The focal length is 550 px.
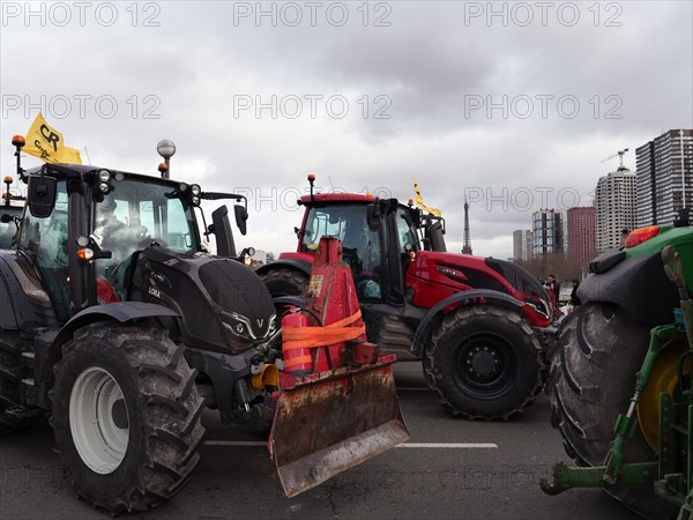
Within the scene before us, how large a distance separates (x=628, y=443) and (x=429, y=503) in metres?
1.42

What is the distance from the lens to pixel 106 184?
436 cm

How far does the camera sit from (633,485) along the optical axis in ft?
9.70

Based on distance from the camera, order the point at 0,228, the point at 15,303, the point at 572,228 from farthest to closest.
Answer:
the point at 572,228 > the point at 0,228 > the point at 15,303

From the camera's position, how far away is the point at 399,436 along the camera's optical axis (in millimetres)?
4246

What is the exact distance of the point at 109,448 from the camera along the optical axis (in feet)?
12.6

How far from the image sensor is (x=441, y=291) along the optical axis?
671cm

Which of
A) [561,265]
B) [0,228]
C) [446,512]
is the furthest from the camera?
[561,265]

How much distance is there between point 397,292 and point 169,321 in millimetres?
3293

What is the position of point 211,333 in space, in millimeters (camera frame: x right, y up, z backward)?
(-1003, -547, -4086)

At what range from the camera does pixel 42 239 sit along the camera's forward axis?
4.80 metres

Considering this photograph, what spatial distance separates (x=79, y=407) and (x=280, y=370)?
1411 mm

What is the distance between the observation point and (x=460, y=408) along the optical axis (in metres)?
5.84

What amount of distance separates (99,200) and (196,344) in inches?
57.3

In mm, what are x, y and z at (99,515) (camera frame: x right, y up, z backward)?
(-1599, -1659, -3555)

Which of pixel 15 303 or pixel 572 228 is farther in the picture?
pixel 572 228

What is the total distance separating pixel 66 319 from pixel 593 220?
7.72 m

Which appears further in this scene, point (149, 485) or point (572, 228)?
point (572, 228)

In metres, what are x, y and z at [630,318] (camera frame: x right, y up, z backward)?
(1.55, -0.32, -2.99)

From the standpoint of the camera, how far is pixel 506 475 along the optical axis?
4.27 meters

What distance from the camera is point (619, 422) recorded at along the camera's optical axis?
111 inches

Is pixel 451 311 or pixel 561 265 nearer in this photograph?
pixel 451 311

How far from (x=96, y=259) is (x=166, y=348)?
1215 millimetres
